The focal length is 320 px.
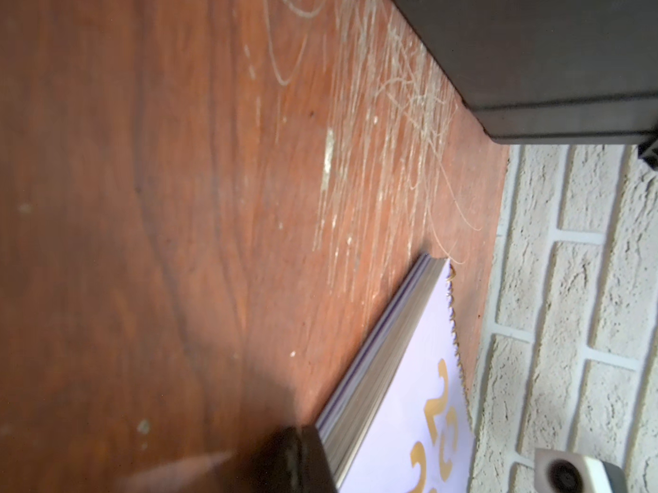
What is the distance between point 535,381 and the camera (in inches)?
15.53

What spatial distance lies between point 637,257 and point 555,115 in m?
0.27

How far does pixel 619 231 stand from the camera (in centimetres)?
35.0

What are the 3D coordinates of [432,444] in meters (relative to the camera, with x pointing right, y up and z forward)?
(0.056, -0.102, 0.178)

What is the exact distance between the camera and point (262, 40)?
6.8 cm

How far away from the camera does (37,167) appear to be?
40 millimetres

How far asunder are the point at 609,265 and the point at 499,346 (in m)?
0.14

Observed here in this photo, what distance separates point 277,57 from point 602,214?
412 millimetres

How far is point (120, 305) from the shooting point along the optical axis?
0.165 ft

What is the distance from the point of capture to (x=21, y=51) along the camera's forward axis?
0.04 metres

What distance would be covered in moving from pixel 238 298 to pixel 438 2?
3.97 inches

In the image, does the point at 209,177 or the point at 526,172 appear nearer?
the point at 209,177

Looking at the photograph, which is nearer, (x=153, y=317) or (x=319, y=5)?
(x=153, y=317)

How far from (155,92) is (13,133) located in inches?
0.80

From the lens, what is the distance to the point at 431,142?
0.16 m

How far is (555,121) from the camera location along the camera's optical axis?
17.8 centimetres

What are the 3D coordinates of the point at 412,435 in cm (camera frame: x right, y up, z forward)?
(3.8, -8.2, 14.8)

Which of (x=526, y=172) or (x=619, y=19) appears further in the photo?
(x=526, y=172)

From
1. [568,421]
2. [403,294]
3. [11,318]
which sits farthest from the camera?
[568,421]

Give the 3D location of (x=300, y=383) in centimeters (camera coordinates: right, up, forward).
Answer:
(-0.9, -3.9, 9.5)

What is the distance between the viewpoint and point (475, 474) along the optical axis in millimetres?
434

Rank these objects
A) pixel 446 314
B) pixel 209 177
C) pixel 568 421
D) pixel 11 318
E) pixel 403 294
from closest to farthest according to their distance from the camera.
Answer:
pixel 11 318
pixel 209 177
pixel 403 294
pixel 446 314
pixel 568 421

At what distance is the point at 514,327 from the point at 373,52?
395 mm
